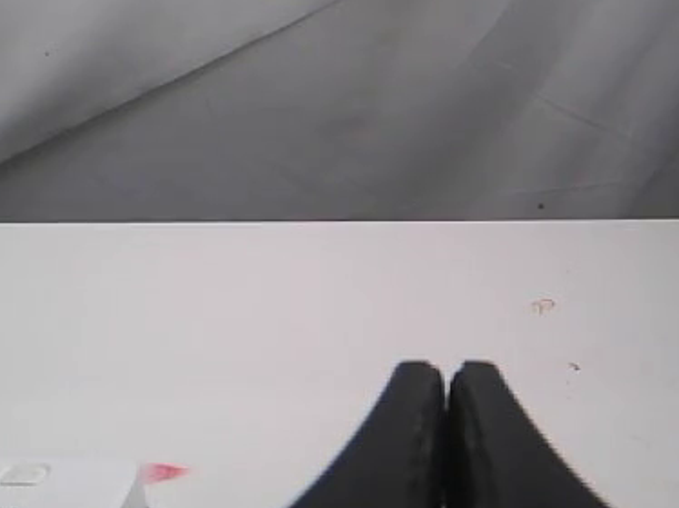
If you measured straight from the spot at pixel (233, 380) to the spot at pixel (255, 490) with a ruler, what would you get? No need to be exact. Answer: 10 cm
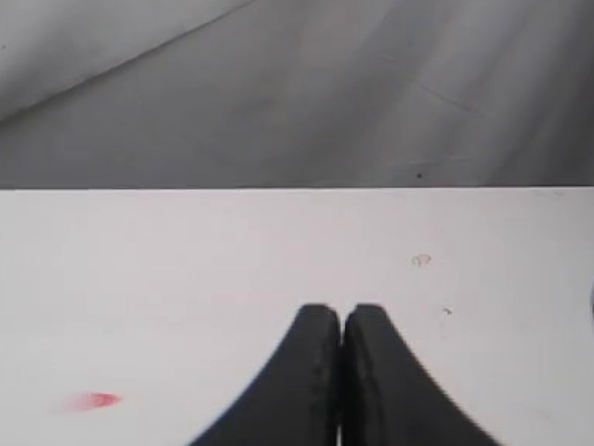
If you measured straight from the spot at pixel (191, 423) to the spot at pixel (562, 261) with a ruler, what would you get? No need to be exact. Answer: 30 cm
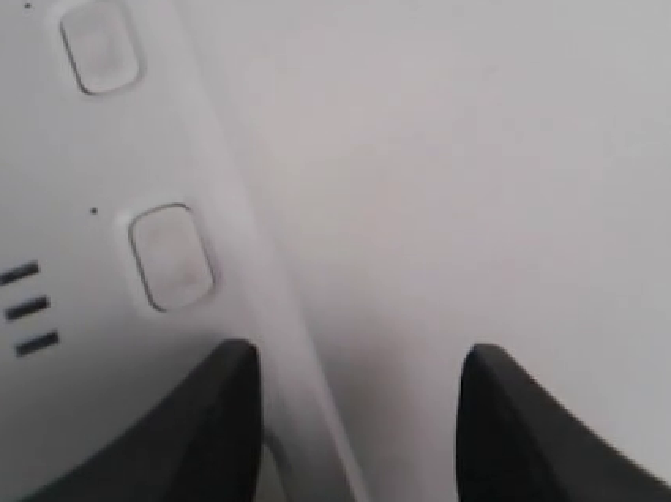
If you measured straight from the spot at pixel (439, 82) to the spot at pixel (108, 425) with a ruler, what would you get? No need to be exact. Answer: 9 cm
